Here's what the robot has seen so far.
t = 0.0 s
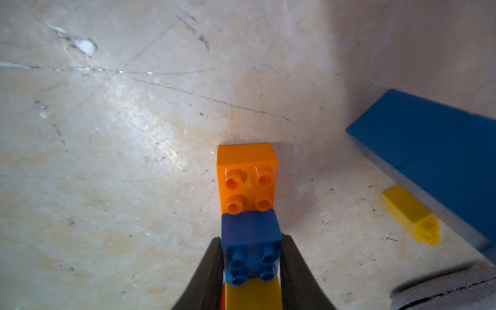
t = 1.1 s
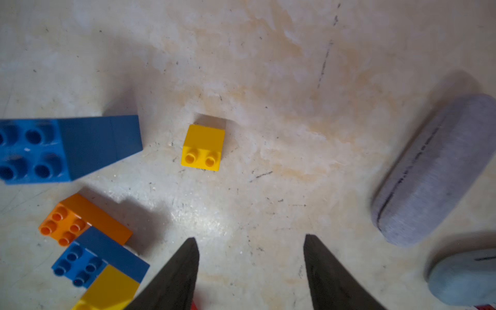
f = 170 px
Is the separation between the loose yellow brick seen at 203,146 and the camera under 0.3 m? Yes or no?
yes
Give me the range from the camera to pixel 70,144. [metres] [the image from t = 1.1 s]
roughly 0.094 m
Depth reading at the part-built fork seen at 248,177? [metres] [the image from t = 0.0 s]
roughly 0.092 m
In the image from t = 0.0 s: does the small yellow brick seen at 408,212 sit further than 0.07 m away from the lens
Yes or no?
yes
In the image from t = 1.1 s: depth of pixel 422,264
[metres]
roughly 0.235 m
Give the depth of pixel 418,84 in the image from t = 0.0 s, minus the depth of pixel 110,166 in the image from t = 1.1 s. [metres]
-0.068 m
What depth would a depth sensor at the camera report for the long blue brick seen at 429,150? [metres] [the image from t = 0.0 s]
roughly 0.069 m
